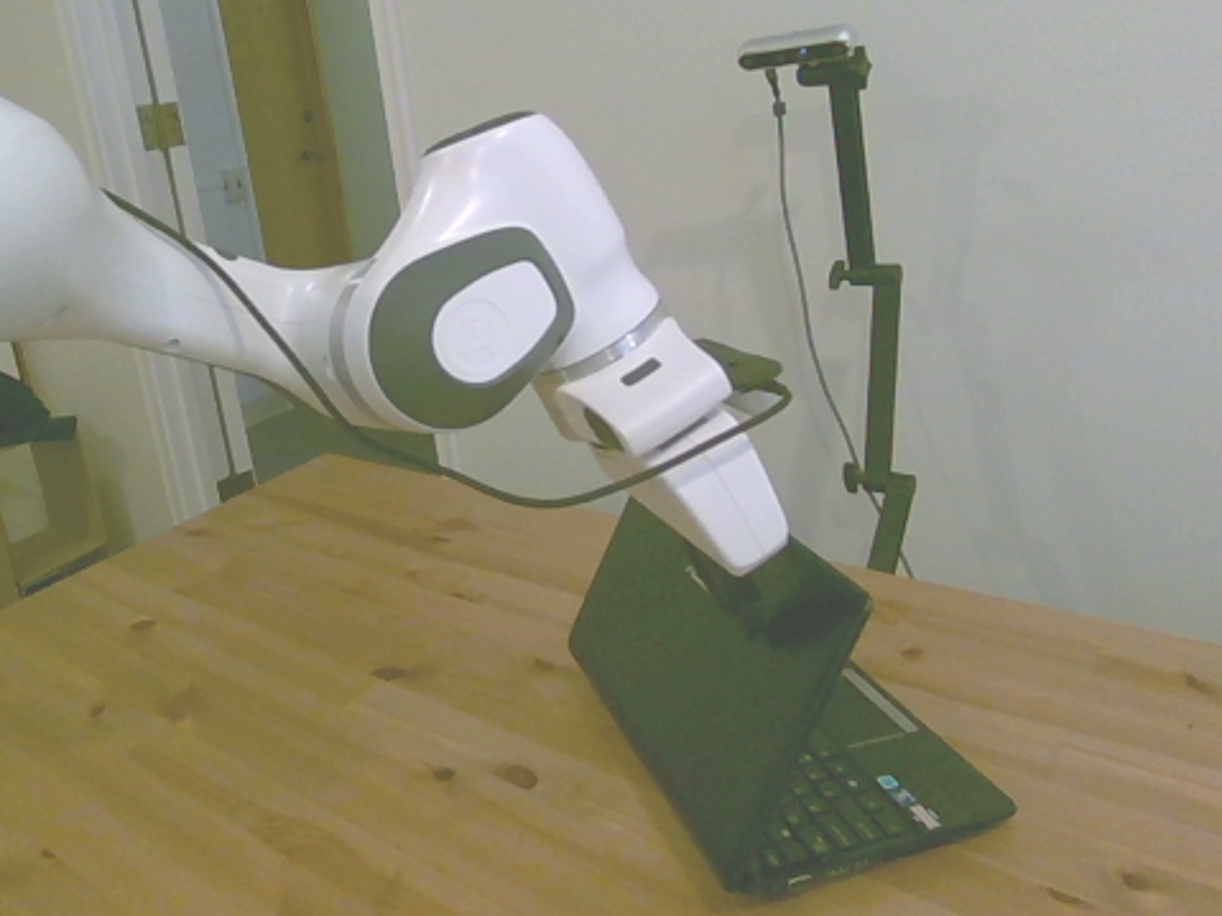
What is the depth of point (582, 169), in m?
0.519
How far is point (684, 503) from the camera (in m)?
0.487
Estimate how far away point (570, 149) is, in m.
0.518
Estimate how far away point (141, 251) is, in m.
0.504
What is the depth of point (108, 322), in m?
0.492
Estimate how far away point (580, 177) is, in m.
0.515
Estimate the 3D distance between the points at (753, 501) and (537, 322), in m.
0.138
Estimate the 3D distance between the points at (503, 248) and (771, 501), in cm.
18.1
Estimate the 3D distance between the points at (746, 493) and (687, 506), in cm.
3.0
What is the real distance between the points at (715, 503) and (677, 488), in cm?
2.0
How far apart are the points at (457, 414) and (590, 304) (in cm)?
9.7
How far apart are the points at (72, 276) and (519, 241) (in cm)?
20.2
